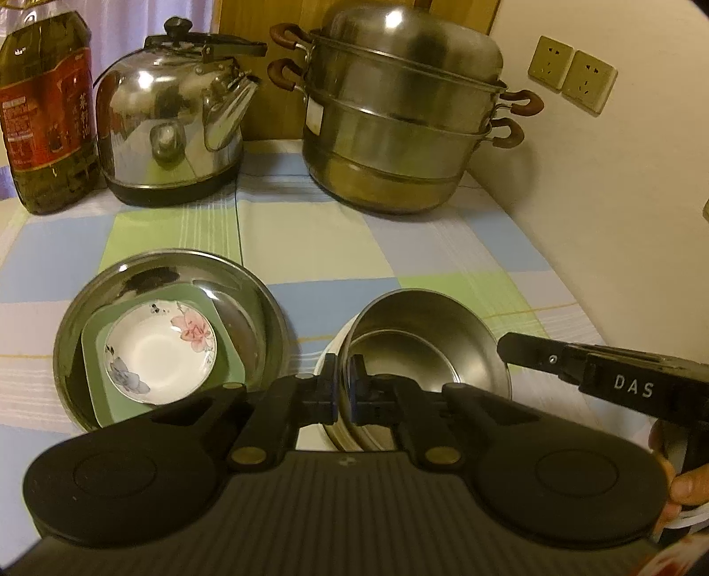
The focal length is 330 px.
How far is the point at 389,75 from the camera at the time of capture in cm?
30.9

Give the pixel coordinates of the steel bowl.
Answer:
[426, 341]

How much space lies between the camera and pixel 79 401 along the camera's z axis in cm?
18.2

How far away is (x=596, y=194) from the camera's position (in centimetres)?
37.9

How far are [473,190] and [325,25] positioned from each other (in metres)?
0.396

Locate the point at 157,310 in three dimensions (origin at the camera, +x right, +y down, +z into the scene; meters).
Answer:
(-0.175, 0.024, 0.266)

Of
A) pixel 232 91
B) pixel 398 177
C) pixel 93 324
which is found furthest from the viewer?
pixel 398 177

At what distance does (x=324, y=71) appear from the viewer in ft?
1.139

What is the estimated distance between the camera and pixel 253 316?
28.4 centimetres

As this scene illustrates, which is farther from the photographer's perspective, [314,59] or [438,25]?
[314,59]

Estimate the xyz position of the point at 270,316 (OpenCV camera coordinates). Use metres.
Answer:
(-0.068, 0.028, 0.280)

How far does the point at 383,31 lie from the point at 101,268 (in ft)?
1.335

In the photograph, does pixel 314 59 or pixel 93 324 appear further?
pixel 314 59

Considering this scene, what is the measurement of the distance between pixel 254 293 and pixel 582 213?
1.560 feet

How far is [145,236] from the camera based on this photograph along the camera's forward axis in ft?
1.124

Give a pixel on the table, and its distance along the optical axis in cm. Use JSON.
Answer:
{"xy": [355, 248], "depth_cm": 39.7}

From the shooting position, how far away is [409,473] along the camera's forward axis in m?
0.056

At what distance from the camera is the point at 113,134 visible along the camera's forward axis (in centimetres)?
30.5

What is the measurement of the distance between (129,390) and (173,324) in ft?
0.252
